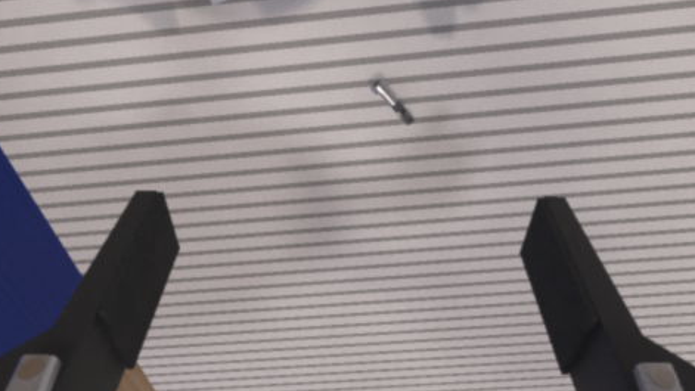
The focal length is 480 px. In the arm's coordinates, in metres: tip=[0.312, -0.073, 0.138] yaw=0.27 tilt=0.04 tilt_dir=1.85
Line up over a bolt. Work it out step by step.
Bolt: at (391, 101)
Going straight down, the gripper lands at: (353, 77)
Error right in the image ≈ 0.018 m
Error up in the image ≈ -0.008 m
Image right, in the arm's axes = (cos(yaw), sin(yaw)) = (cos(0.27), sin(0.27)) = (0.964, 0.267)
Image up, in the arm's axes = (-sin(yaw), cos(yaw)) = (-0.267, 0.964)
Move = error right · image right + error up · image up = 0.018 · (0.964, 0.267) + (-0.008) · (-0.267, 0.964) = (0.019, -0.003) m
Goal = tip + move = (0.312, -0.073) + (0.019, -0.003) = (0.331, -0.076) m
Length of the move = √(0.019² + (-0.003)²) = 0.019 m
Lined up to begin with (within 0.02 m)? 0.019 < 0.02, so yes
